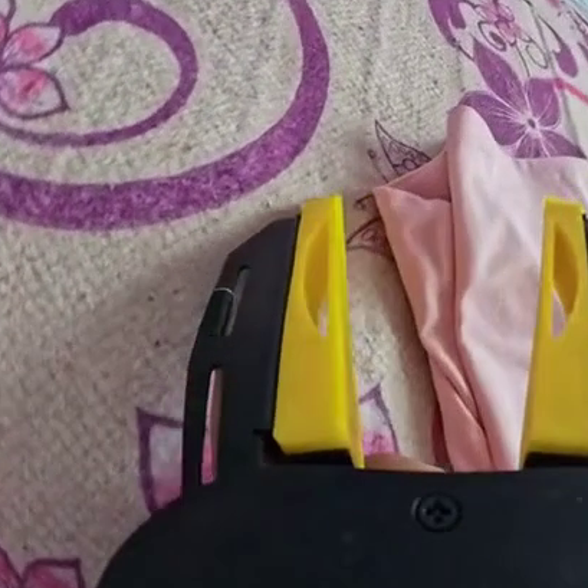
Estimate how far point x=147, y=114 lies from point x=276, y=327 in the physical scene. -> Around 0.118 metres.
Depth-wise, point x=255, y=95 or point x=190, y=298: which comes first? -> Point x=190, y=298.
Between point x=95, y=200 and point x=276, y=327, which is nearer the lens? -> Point x=276, y=327.
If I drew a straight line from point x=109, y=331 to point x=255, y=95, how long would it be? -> Around 0.120 metres.
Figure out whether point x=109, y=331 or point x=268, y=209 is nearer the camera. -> Point x=109, y=331.
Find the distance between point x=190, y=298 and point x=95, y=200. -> Around 0.050 metres.
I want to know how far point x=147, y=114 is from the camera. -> Around 0.158 metres.
